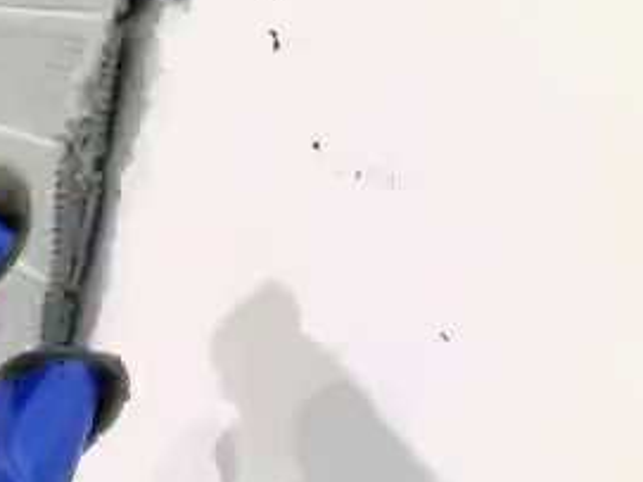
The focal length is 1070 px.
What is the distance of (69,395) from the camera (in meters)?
0.13

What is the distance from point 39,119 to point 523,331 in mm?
126

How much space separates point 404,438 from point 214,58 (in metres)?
0.07

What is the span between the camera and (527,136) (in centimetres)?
12.3

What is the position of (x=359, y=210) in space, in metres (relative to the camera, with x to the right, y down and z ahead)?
(0.005, -0.004, 0.143)

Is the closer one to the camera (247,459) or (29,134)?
(247,459)

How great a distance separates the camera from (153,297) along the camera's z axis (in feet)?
0.59

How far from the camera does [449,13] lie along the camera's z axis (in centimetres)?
13.6

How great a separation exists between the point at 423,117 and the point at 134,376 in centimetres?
7.3

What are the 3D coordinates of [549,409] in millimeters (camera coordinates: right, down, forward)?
(23, 18, 116)

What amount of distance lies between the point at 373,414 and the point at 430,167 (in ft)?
0.10

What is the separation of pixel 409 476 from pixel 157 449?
0.06 m

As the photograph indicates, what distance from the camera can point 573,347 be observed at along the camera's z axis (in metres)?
0.12

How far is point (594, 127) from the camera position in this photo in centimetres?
11.7

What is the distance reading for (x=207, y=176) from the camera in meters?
0.17

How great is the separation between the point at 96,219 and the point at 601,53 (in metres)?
0.11

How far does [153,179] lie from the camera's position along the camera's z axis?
0.18 m

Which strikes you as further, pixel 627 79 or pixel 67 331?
pixel 67 331

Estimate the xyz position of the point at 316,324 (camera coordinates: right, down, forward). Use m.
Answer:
(-0.001, 0.011, 0.146)

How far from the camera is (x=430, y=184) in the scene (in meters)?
0.13

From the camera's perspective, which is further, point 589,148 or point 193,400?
point 193,400
